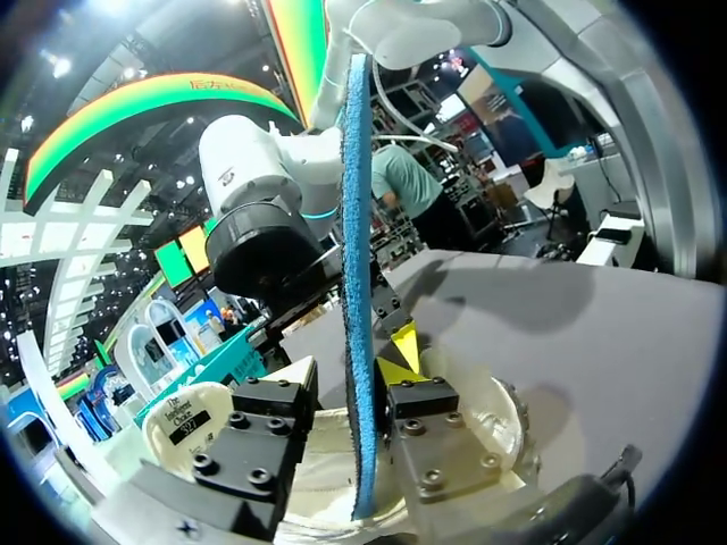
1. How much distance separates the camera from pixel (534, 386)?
15 centimeters
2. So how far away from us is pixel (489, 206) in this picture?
235 centimeters
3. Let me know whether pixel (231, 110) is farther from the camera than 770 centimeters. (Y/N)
N
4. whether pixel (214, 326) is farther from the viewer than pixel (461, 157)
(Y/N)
Y
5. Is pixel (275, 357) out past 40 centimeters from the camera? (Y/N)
N
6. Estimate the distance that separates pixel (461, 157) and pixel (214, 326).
617 centimeters
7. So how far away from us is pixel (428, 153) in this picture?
239 centimeters
